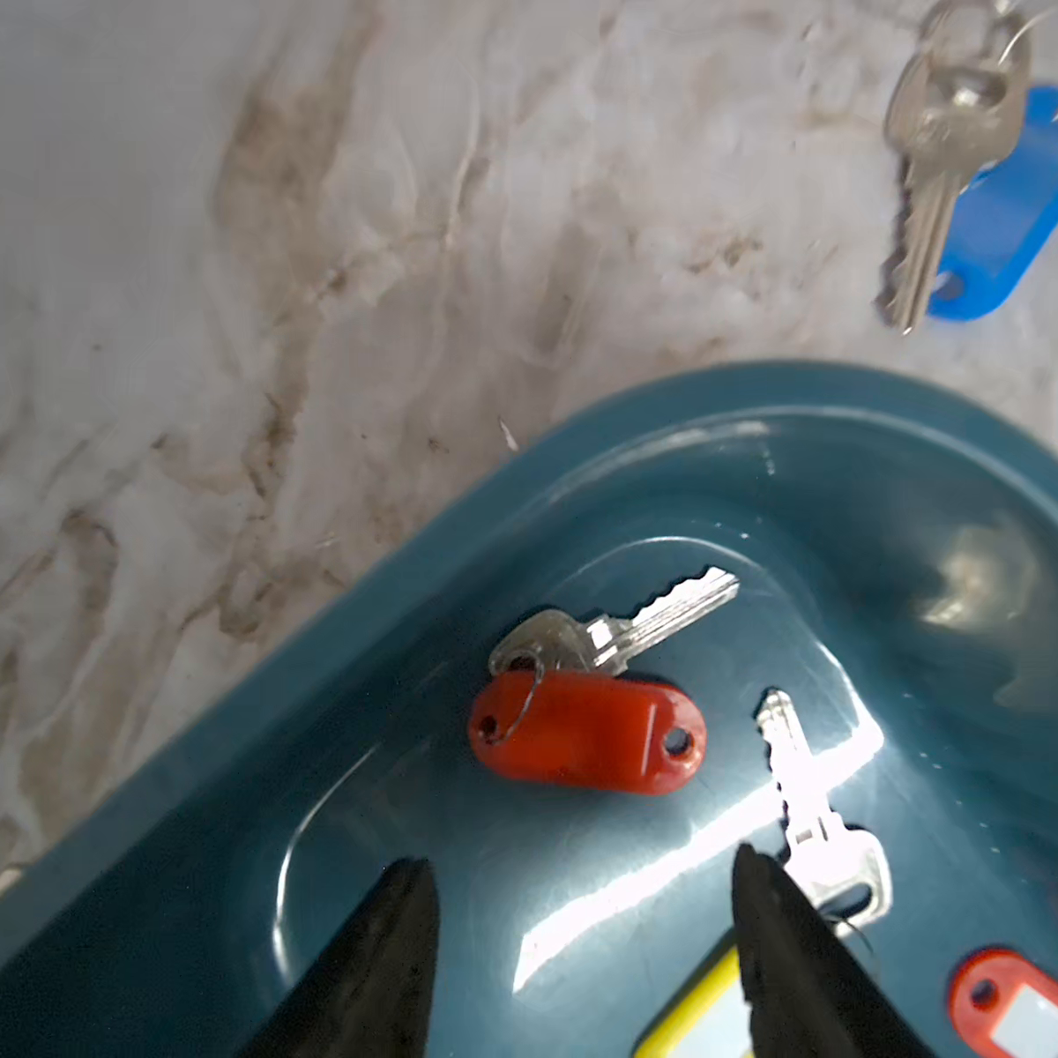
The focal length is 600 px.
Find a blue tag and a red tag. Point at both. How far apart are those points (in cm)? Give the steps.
Blue tag: pixel (1017, 200), depth ≈ 11.8 cm
Red tag: pixel (607, 733), depth ≈ 11.5 cm
Gap in the image plane ≈ 12.8 cm
Depth gap = 11.8 - 11.5 = 0.3 cm
Straight-line distance = √(gap in the image plane² + depth gap²) = √(12.8² + 0.3²) = 12.8 cm
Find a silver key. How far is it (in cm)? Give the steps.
Location: (554, 641)
Edges: (489, 666), (724, 604)
Size in the image = √((724 - 489)² + (666 - 604)²) = 243 px
Real size ≈ 4.9 cm
Depth = focal length × real size / size in the image = 600 × 4.9 / 243 = 12.1 cm
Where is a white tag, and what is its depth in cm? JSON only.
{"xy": [1030, 1019], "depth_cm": 12.7}
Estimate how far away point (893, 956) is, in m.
0.13
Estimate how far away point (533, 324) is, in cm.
11.9
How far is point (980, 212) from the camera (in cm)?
11.9
